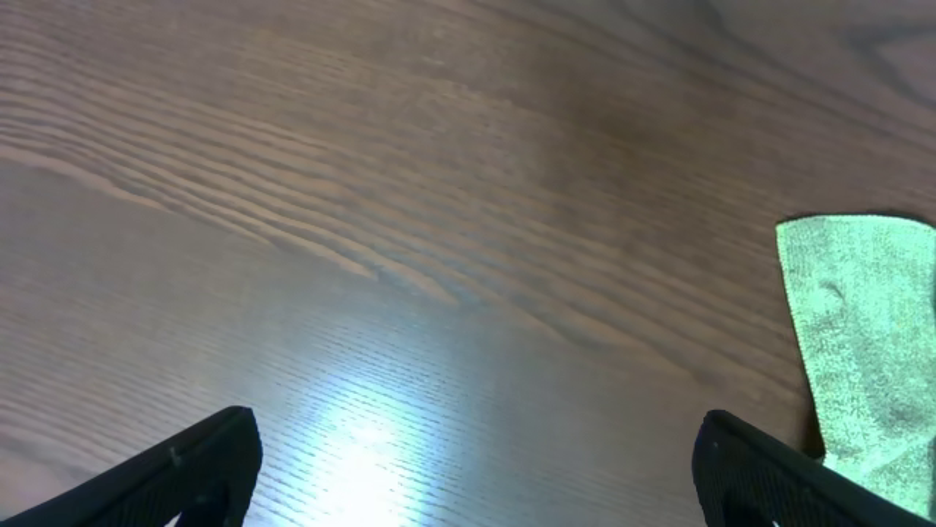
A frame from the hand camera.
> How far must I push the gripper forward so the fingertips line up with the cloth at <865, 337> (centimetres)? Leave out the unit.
18.3
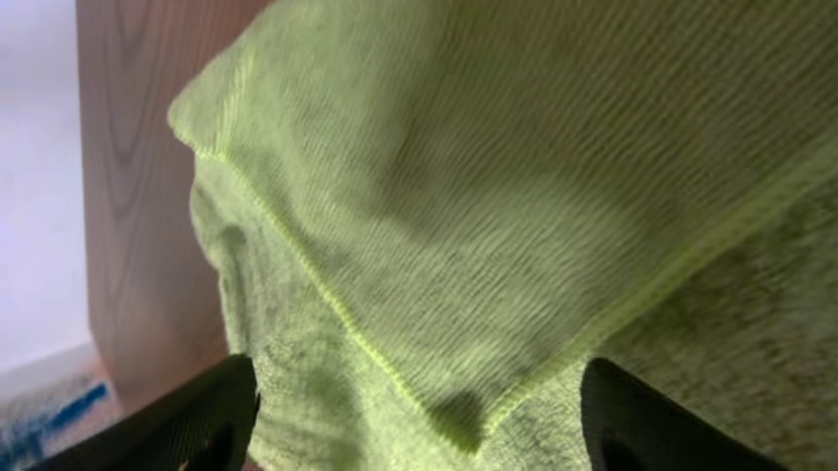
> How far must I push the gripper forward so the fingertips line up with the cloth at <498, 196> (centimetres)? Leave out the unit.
3.3
